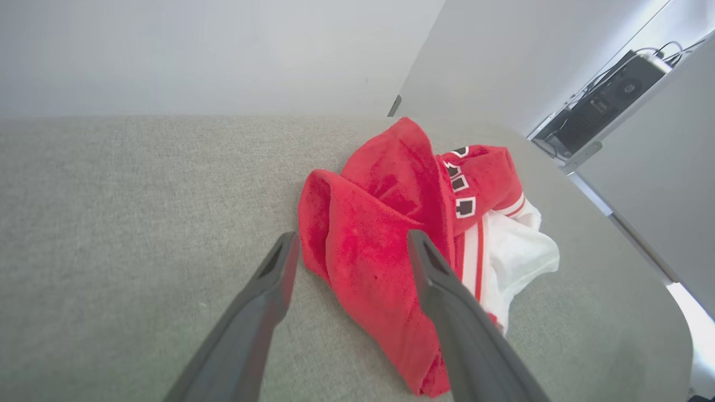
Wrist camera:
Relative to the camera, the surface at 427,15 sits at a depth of 0.472 m.
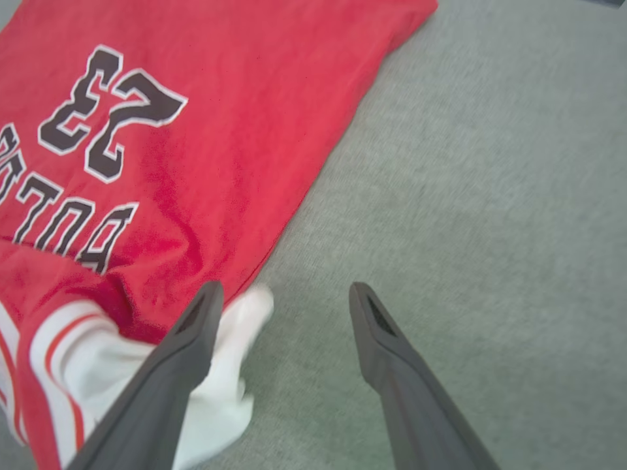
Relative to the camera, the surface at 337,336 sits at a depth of 0.161 m.
